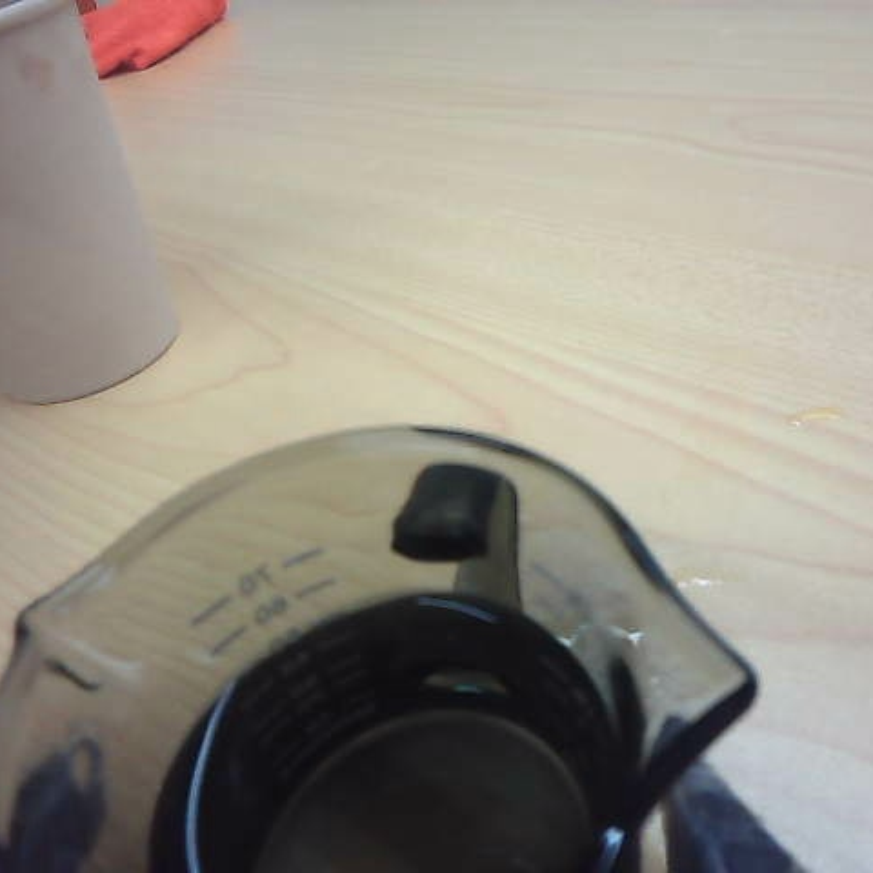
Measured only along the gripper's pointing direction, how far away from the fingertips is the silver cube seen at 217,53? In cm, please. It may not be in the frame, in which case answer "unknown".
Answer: unknown
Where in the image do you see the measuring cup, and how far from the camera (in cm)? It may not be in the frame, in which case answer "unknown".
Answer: 359,675, 14.1 centimeters
